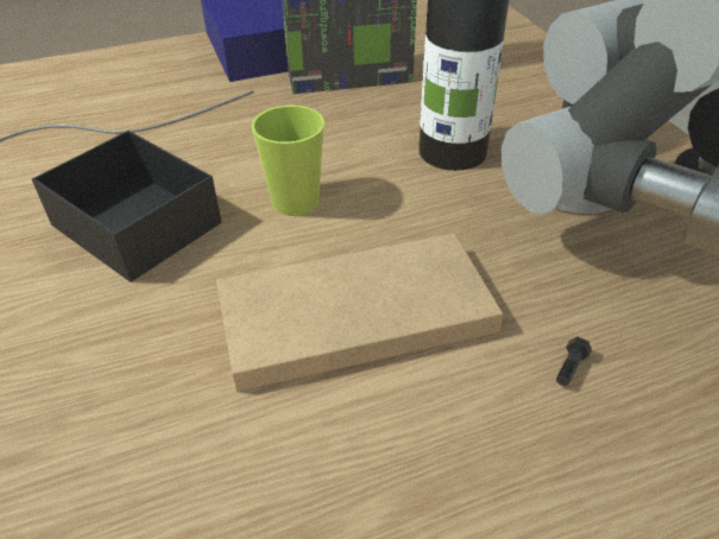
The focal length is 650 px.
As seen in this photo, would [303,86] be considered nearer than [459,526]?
No

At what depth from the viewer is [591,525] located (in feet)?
1.59

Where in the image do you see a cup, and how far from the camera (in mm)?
[290,158], 690 mm

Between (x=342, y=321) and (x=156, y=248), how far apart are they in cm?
22.6

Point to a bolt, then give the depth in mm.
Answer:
(573, 359), 580 mm

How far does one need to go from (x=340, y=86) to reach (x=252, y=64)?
0.14 metres

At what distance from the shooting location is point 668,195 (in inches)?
22.78

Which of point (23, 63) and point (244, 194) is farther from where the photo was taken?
point (23, 63)

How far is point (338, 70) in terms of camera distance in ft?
3.12

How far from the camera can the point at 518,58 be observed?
103.9 centimetres

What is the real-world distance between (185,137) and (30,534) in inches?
21.50

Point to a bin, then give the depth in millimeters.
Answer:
[124,196], 781 millimeters

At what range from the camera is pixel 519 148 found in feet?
2.09

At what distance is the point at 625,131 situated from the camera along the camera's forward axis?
0.59 m

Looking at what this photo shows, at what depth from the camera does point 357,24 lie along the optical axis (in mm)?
909

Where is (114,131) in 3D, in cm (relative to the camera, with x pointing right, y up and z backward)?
(-33.1, 18.7, -88.7)

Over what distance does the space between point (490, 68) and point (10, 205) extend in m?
0.58

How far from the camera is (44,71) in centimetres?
102.4

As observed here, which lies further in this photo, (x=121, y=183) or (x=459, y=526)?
(x=121, y=183)

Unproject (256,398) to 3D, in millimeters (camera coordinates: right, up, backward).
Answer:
(-90, -113, -571)
